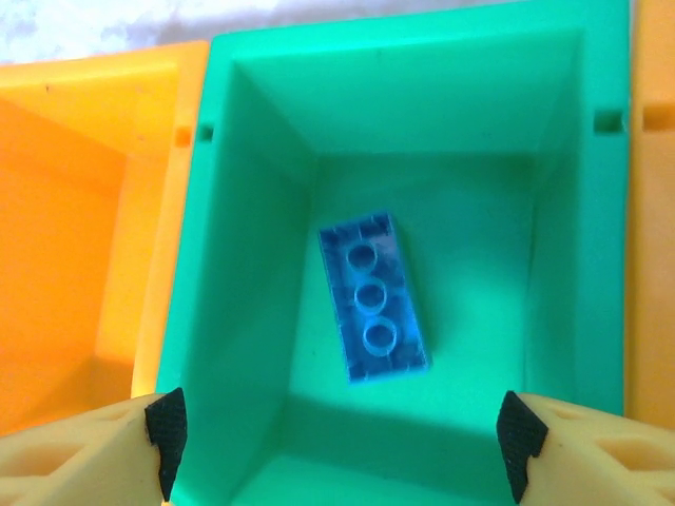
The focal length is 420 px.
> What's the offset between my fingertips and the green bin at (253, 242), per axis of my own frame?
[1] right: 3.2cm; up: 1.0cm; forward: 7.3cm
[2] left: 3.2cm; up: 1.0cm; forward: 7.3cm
[2]
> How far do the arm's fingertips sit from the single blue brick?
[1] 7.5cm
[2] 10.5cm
[1]
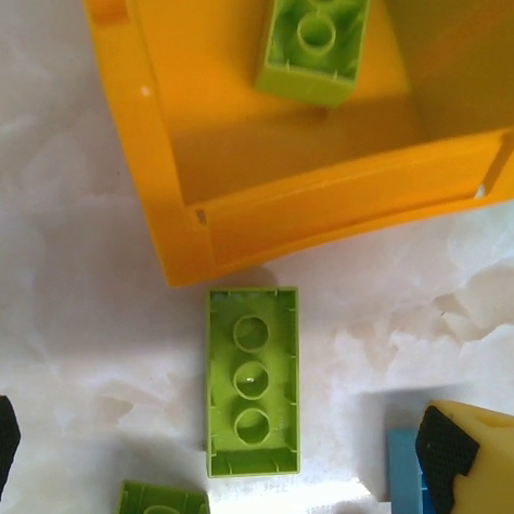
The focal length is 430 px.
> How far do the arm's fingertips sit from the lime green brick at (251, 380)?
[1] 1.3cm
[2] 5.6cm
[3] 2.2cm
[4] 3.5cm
[2]
